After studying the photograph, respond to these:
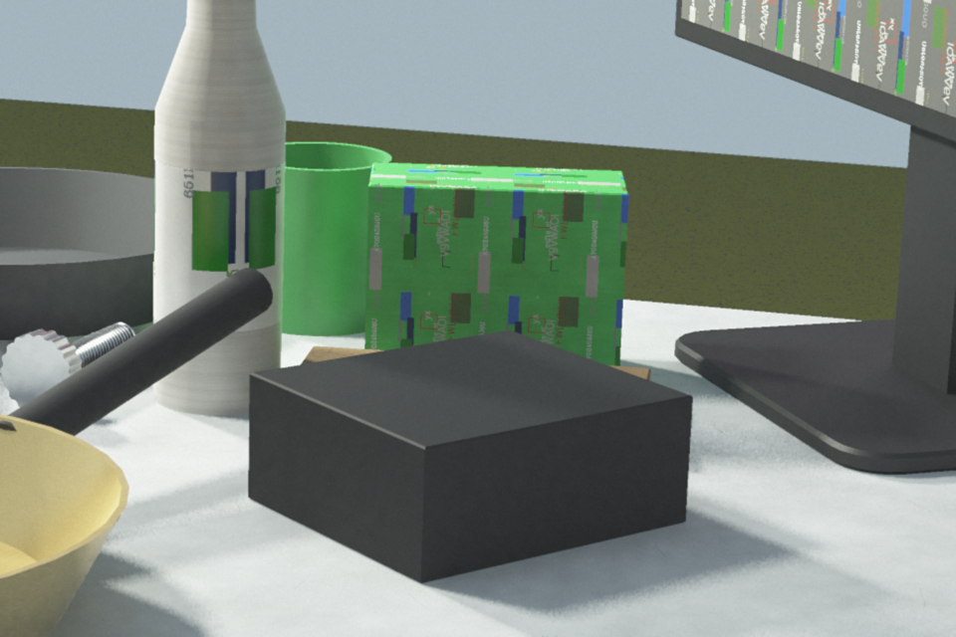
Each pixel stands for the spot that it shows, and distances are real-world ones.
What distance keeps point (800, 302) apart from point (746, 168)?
1.132 m

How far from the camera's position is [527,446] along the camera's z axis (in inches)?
41.42

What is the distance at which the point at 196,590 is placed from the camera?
1019mm

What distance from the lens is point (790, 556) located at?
1081 mm

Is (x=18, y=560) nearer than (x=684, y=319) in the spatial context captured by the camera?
Yes

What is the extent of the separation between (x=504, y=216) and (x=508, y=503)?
0.266 meters

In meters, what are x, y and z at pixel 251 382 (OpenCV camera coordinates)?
(-0.094, 0.027, 1.112)

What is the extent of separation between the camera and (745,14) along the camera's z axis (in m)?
1.449

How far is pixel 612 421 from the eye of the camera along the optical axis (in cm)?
107.8

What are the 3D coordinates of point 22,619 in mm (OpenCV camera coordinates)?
(-157, 104, 927)

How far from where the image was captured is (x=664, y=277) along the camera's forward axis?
4.630 m

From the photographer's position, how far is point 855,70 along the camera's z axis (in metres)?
1.333

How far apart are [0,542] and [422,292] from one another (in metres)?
0.312

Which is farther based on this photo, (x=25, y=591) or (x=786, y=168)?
(x=786, y=168)

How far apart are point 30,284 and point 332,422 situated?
1.037 feet

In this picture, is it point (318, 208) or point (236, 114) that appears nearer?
point (236, 114)

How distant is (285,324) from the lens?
138.5 cm
